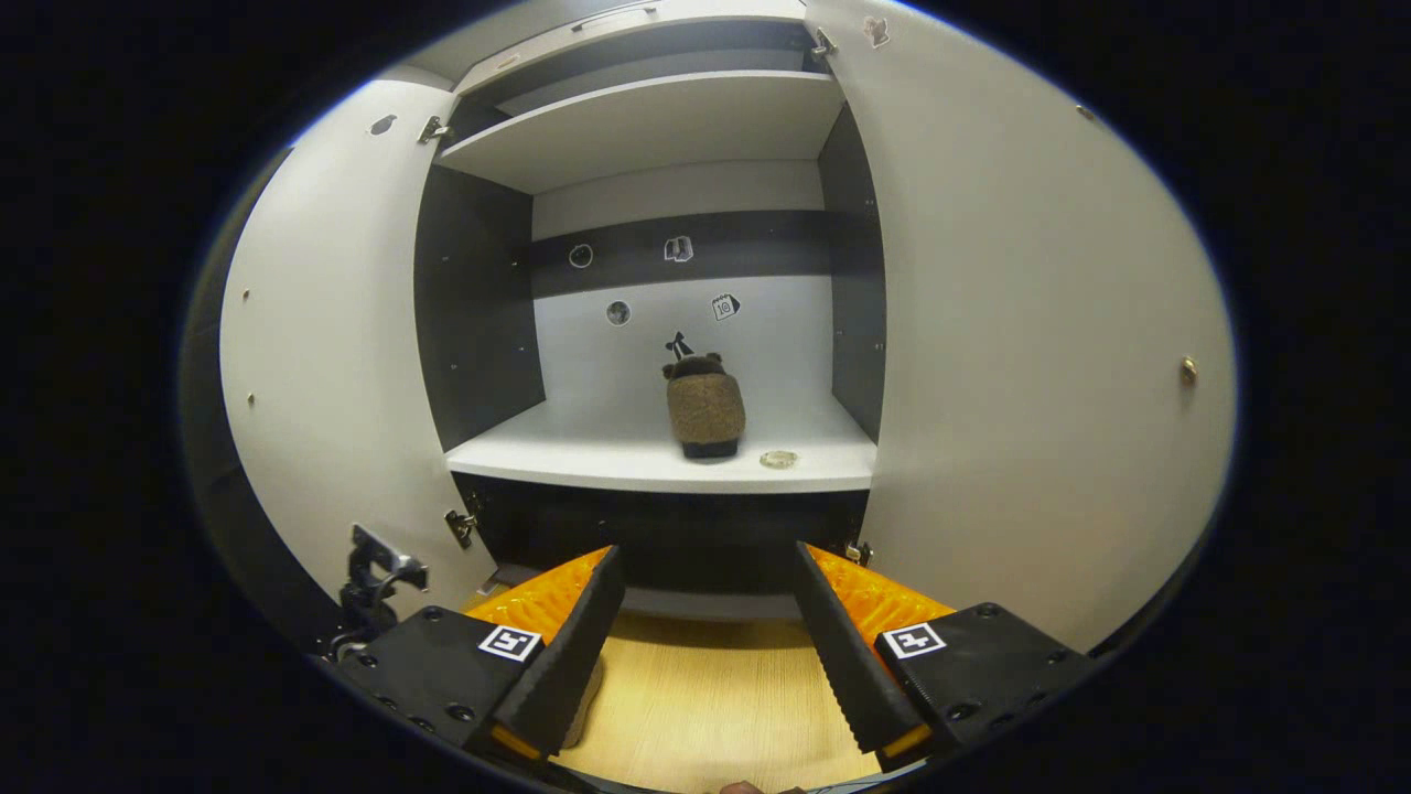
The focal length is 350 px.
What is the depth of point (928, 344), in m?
0.187
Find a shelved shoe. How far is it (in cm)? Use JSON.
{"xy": [706, 410], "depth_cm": 29.8}
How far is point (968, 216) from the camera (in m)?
0.122
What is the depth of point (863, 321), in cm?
34.4
